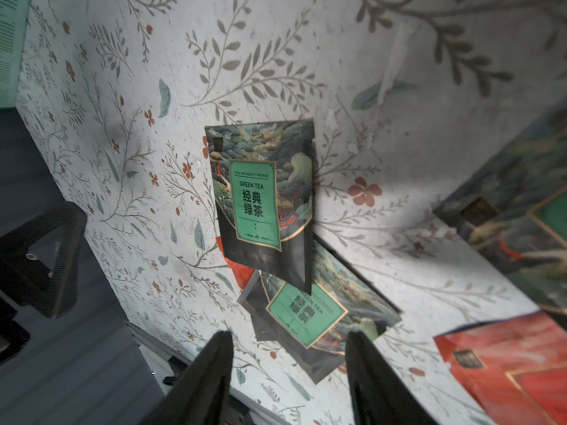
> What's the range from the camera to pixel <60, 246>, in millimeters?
173
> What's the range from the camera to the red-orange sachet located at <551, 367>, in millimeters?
88
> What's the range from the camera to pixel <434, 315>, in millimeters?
112
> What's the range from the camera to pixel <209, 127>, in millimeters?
154
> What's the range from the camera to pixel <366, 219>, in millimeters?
114
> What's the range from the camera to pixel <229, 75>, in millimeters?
130
